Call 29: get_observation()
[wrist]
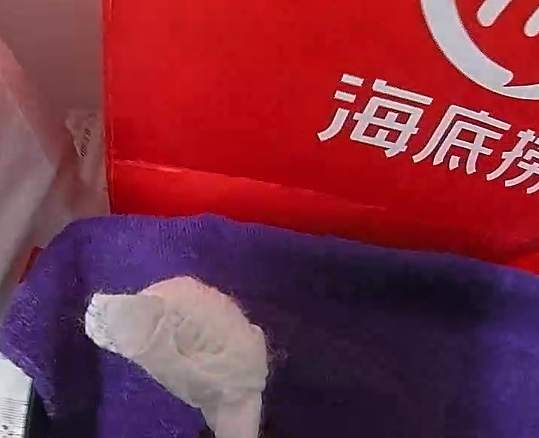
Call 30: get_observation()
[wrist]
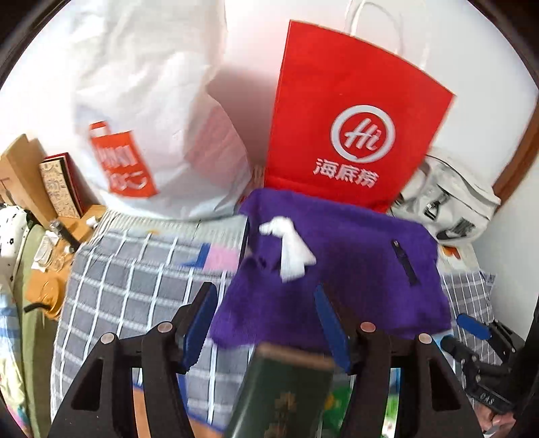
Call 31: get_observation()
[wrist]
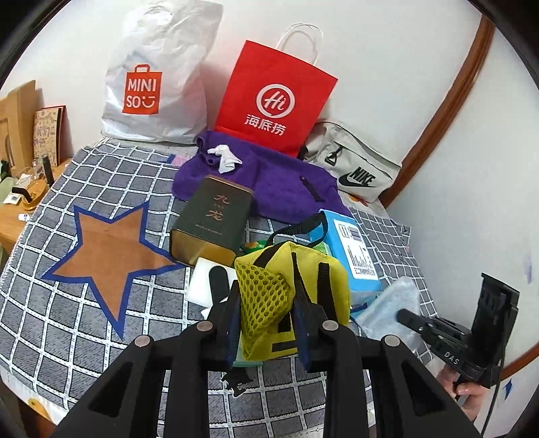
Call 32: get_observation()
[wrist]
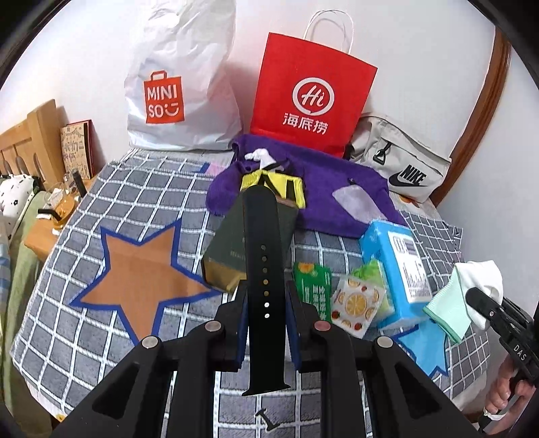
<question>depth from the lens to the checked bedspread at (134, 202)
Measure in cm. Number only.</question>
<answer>28.2</answer>
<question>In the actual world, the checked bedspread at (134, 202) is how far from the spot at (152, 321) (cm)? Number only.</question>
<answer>19.5</answer>
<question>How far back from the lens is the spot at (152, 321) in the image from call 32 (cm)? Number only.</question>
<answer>18.5</answer>
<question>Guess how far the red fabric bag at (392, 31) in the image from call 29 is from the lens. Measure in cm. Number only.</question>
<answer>11.4</answer>
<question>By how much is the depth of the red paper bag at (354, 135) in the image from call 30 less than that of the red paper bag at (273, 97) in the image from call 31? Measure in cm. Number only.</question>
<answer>16.9</answer>
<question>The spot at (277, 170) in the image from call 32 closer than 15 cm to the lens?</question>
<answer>no</answer>
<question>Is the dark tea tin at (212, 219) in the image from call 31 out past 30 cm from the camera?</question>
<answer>no</answer>
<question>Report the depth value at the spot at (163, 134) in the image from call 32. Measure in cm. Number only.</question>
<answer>33.5</answer>
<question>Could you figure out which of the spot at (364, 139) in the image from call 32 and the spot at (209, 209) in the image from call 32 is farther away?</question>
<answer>spot at (364, 139) in the image from call 32</answer>
